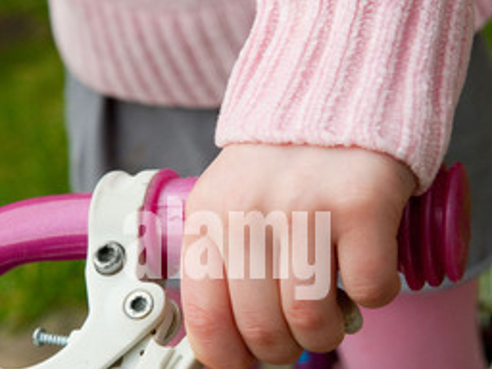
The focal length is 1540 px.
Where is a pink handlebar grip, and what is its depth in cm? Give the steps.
Position in the image: (416, 237)
Opposite edges: (147, 206), (469, 233)
Apparent span = √((469 - 147)² + (233 - 206)²) = 323 px
Actual span ≈ 10.1 cm
Distance = focal length × actual span / apparent span = 1540 × 10.1 / 323 = 48.2 cm
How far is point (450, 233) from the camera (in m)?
0.475
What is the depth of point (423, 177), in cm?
49.0
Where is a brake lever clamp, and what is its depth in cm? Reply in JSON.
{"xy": [104, 341], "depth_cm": 49.2}
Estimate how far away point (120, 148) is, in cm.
74.0
